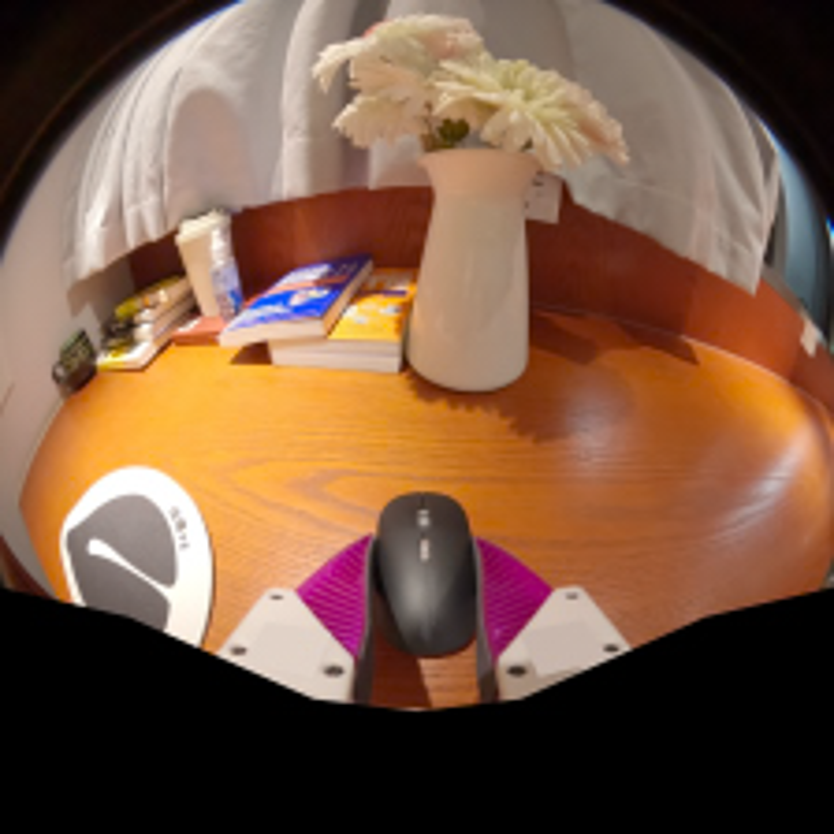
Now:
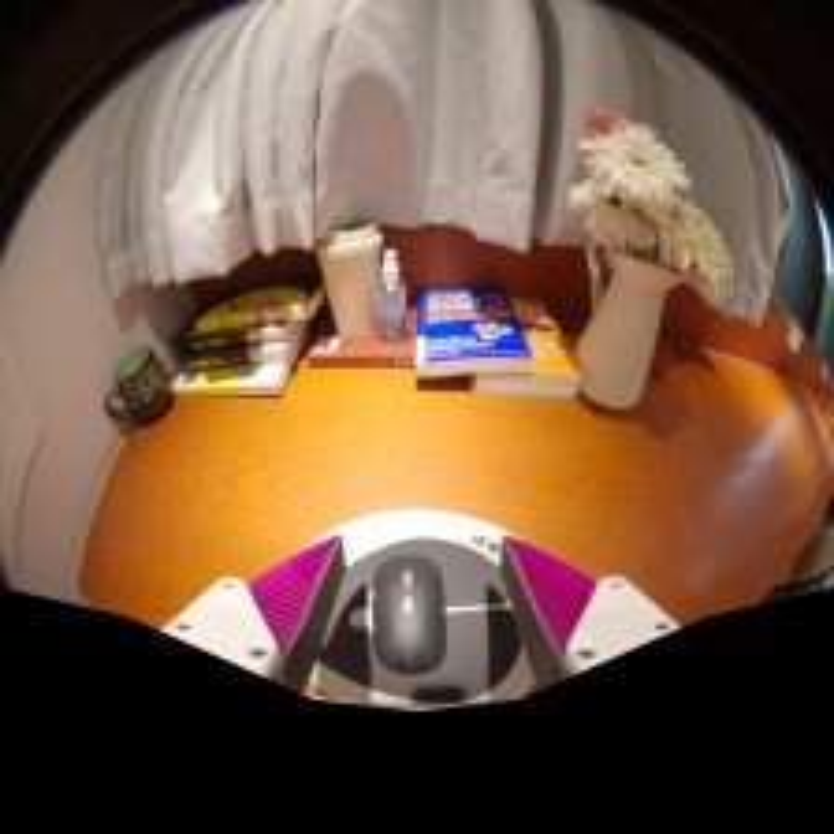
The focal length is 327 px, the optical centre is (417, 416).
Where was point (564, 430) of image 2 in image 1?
[354, 411]
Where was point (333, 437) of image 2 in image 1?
[149, 404]
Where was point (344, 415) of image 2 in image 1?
[167, 385]
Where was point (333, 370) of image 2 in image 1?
[187, 347]
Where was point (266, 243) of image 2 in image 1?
[130, 241]
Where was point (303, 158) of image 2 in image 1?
[150, 170]
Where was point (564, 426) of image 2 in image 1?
[357, 406]
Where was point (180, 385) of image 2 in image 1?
[101, 359]
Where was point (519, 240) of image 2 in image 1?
[299, 184]
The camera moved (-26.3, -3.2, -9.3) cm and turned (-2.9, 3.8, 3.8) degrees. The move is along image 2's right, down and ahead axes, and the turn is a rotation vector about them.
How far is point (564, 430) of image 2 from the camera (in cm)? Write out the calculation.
Match in image 1: (354, 411)
Lens distortion: too large to triangulate
Depth by eye ≈ 38.2 cm
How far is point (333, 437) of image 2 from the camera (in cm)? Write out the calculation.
Match in image 1: (149, 404)
Lens distortion: too large to triangulate
Depth by eye ≈ 37.7 cm
